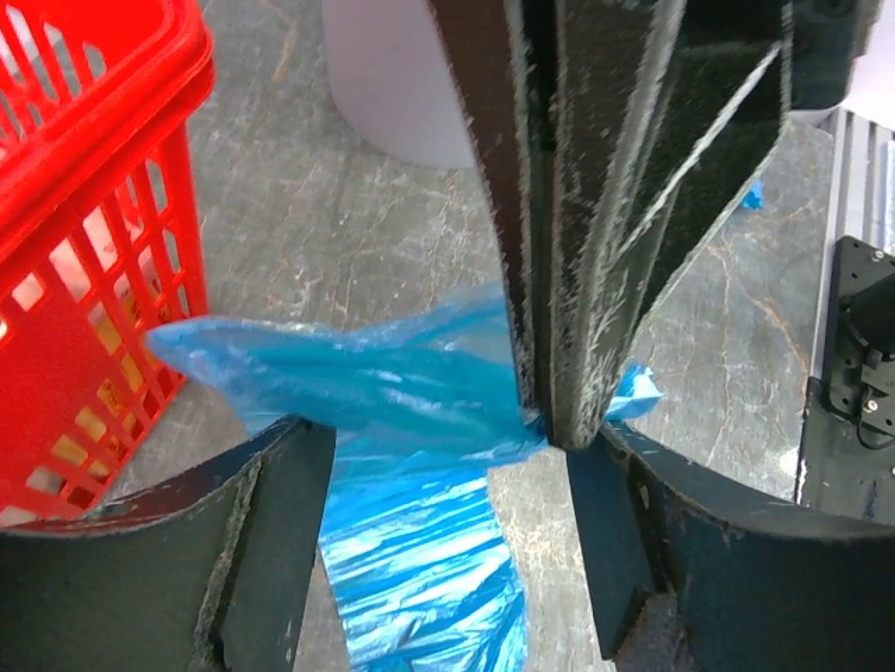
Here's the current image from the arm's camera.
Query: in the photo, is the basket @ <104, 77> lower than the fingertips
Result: No
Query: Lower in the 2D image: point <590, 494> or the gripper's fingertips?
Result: Point <590, 494>
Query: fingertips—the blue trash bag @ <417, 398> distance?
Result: Approximately 2.1cm
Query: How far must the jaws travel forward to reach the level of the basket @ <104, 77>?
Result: Approximately 7.8cm
